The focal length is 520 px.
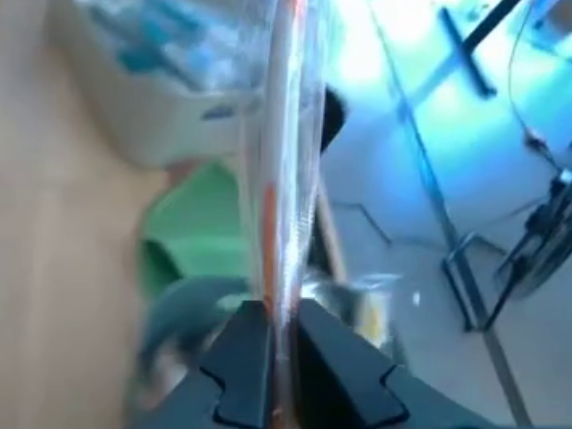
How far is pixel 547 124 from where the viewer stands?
3066mm

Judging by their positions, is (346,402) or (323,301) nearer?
(346,402)

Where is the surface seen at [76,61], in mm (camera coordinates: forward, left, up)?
(383, 159, 116)

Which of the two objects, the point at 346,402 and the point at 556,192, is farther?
the point at 556,192

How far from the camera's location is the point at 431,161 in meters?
2.30

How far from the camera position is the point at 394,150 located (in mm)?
2207

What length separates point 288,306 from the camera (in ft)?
0.33

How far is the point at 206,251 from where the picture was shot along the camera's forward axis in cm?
33.5

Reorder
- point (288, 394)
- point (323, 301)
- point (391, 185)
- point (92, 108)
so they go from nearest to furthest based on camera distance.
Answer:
point (288, 394) < point (323, 301) < point (92, 108) < point (391, 185)

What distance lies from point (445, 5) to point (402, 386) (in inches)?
145.91

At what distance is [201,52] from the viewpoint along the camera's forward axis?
36.9cm

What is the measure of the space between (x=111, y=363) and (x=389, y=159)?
196.5 cm

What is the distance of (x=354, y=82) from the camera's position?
236.7 centimetres

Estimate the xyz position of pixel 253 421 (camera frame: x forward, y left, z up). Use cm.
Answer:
(5.8, 0.4, -2.4)

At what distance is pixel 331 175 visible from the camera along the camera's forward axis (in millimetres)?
1907

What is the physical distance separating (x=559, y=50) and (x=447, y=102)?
5.464ft

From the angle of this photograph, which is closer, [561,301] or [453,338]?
[453,338]

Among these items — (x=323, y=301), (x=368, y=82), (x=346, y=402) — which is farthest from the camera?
(x=368, y=82)

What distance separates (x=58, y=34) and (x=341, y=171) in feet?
5.26

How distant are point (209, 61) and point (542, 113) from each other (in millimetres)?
3184

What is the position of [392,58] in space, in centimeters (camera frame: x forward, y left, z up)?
(268.2, -52.3, 77.6)

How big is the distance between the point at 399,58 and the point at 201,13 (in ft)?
8.12

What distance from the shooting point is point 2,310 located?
26.5 cm
